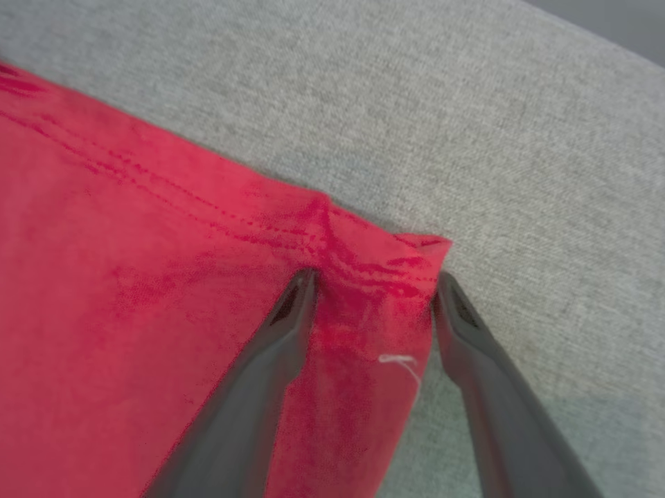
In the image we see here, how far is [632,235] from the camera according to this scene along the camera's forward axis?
4.00 inches

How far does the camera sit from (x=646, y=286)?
99mm

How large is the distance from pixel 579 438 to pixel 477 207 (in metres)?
0.078

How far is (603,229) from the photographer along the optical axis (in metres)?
0.102

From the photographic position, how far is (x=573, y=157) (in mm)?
104

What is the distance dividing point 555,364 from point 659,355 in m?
0.034

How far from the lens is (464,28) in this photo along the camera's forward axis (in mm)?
108

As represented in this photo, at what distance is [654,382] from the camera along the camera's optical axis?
0.315 feet

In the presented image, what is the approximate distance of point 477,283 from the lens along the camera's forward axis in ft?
0.337

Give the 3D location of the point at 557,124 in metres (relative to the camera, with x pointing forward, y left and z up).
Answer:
(0.105, -0.074, 0.041)

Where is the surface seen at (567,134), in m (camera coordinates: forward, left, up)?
(0.105, -0.078, 0.038)

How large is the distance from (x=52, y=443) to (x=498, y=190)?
167 millimetres

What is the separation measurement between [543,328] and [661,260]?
47 millimetres

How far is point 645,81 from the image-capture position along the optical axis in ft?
0.346

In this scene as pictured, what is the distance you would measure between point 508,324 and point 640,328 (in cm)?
4.3

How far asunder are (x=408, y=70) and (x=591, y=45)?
65mm

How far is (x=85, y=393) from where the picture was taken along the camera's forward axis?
114 millimetres

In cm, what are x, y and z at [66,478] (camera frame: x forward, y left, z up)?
(11.4, 8.8, -7.6)
